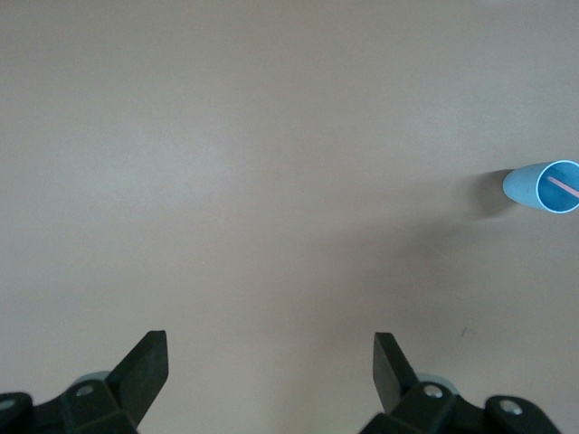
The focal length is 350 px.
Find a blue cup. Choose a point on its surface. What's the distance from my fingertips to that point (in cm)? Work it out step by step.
Where the fingertips would meet: at (270, 353), depth ≈ 16.4 cm
Blue cup: at (529, 184), depth ≈ 53.4 cm
Forward = object depth - fingertip depth = 53.4 - 16.4 = 37.0 cm
Right of the fingertips ≈ 37.5 cm
Down from the fingertips ≈ -11.8 cm
Total distance = √(forward² + right² + down²) = √(37.0² + 37.5² + (-11.8)²) = 54.0 cm
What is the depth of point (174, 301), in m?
0.637
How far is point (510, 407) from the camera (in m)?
0.096
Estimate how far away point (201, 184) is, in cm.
60.8
